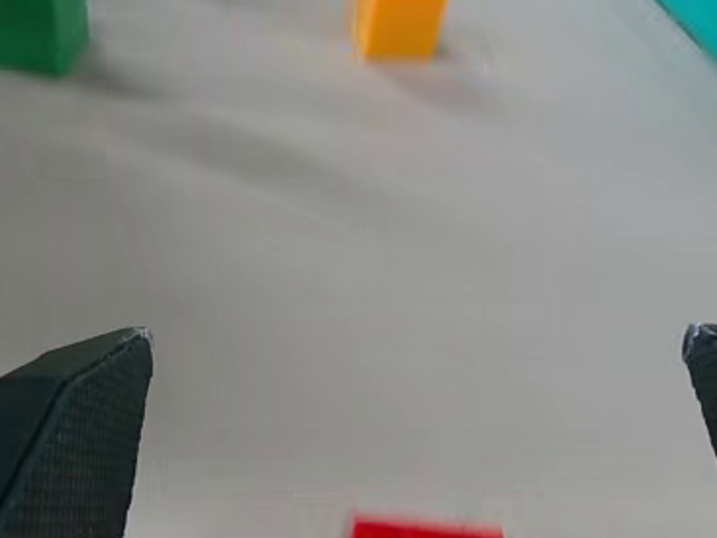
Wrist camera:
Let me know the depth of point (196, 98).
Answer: 27.8cm
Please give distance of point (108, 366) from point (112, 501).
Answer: 1.5cm
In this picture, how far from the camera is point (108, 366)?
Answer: 8.3cm
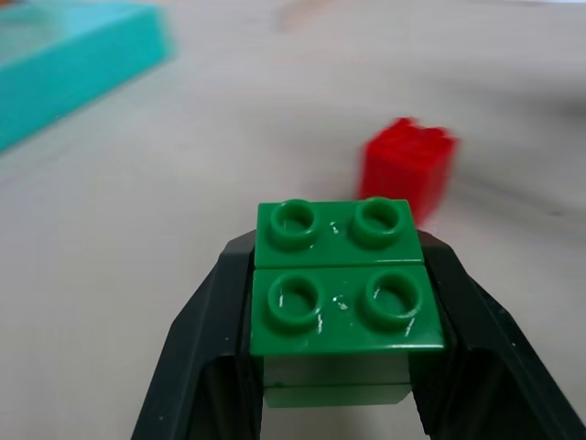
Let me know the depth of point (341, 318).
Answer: 6.4cm
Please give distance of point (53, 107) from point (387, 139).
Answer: 23.7cm
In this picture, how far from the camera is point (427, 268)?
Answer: 7.5cm
